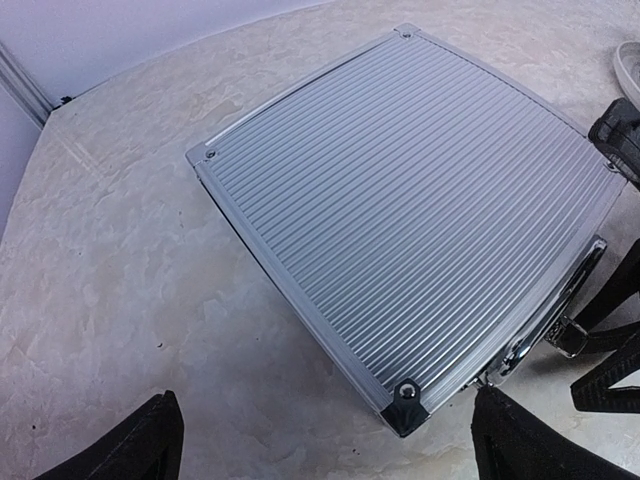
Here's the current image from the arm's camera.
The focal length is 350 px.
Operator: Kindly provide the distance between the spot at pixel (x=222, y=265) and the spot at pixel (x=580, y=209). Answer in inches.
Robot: 9.0 inches
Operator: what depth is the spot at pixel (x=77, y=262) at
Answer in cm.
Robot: 27.4 centimeters
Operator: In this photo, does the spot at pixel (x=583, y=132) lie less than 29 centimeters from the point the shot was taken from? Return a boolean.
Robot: true
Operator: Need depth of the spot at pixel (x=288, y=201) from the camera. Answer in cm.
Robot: 18.2 centimeters
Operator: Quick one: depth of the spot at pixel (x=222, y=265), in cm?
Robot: 24.4 centimeters
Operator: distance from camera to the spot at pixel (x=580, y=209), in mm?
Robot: 149 millimeters
